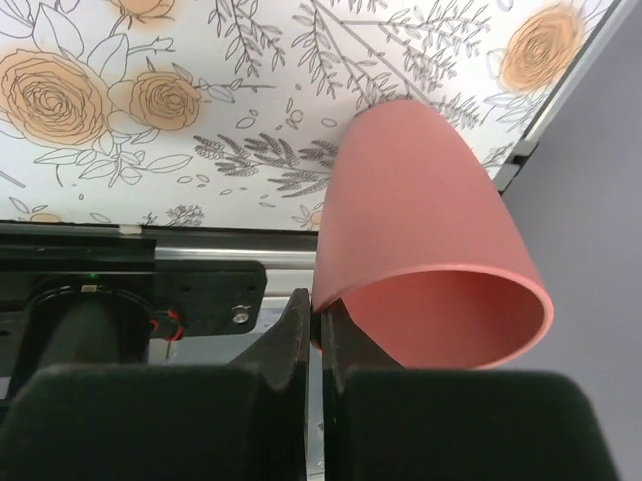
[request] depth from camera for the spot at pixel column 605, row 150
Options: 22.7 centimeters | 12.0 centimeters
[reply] 22.7 centimeters
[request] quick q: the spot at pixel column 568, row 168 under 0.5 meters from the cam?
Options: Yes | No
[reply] Yes
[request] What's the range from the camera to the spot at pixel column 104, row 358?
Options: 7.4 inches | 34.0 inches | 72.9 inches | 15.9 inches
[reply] 7.4 inches
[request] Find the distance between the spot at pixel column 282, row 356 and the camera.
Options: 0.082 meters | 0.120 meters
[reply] 0.082 meters
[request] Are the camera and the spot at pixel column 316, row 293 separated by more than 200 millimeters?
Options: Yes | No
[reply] No
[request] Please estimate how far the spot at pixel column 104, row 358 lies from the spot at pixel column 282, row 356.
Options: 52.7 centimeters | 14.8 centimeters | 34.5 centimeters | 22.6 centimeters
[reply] 14.8 centimeters
